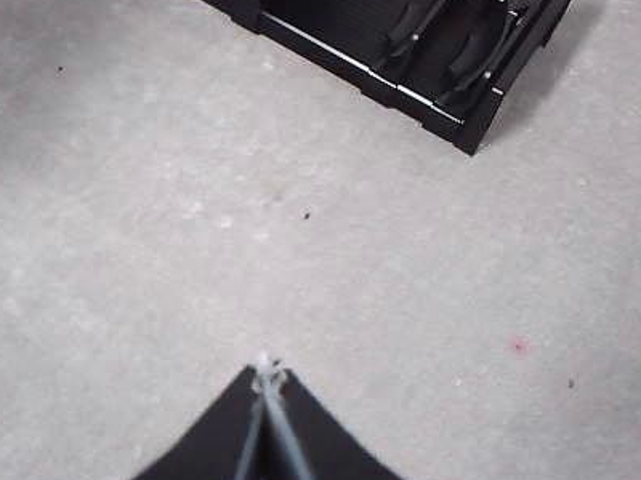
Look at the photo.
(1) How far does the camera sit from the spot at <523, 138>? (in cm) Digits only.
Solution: 51.6
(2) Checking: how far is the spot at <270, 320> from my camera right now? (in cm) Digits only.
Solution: 46.6
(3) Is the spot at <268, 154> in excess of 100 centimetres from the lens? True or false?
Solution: false
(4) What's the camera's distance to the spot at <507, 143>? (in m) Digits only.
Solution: 0.515
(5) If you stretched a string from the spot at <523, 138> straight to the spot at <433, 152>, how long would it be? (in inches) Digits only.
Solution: 2.5
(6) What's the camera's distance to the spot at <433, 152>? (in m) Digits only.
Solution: 0.511
